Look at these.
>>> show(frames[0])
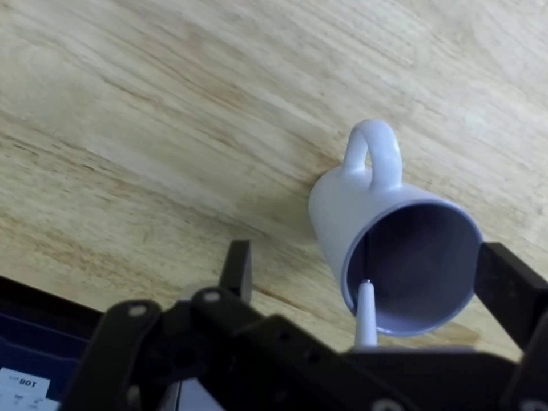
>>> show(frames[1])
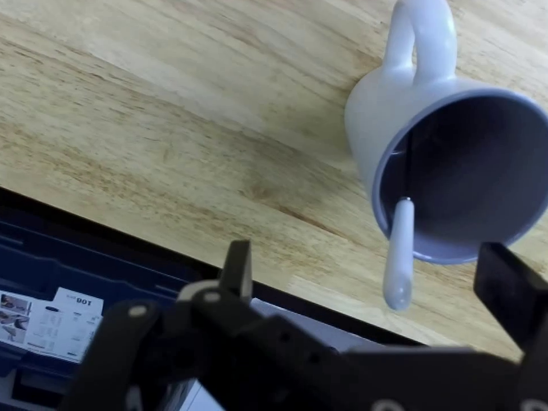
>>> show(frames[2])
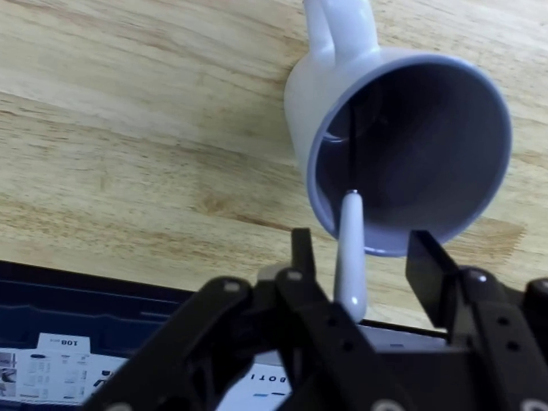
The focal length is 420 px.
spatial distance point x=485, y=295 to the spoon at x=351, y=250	5 cm
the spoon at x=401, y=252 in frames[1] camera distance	17 cm
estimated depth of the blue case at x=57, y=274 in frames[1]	61 cm
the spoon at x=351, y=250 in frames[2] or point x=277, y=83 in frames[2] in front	the spoon at x=351, y=250 in frames[2]
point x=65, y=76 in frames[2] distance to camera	25 cm
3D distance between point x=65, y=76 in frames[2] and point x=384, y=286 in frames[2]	28 cm
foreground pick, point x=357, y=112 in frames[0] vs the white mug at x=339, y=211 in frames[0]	the white mug at x=339, y=211 in frames[0]
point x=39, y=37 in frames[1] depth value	27 cm
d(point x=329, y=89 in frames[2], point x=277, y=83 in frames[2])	11 cm
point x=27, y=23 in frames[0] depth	28 cm
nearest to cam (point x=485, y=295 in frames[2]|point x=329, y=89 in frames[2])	point x=485, y=295 in frames[2]
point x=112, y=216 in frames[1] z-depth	33 cm
